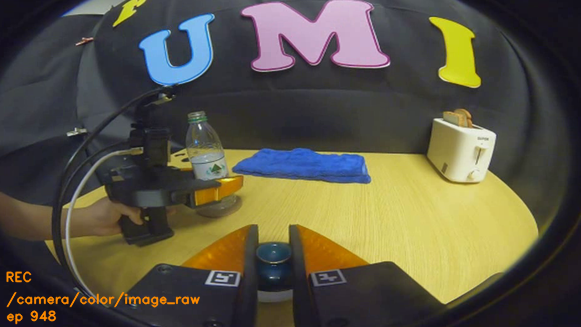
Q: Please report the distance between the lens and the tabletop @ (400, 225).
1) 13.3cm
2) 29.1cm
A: 2
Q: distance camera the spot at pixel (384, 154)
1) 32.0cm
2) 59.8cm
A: 2
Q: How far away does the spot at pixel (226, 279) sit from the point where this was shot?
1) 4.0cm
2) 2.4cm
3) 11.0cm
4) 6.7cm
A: 4
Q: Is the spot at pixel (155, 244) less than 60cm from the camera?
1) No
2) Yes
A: 2
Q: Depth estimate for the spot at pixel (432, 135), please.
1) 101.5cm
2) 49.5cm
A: 2
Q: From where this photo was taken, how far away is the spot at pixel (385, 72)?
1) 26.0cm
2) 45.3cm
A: 2
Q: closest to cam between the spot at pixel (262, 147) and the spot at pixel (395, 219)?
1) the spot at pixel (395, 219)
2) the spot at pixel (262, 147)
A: 1
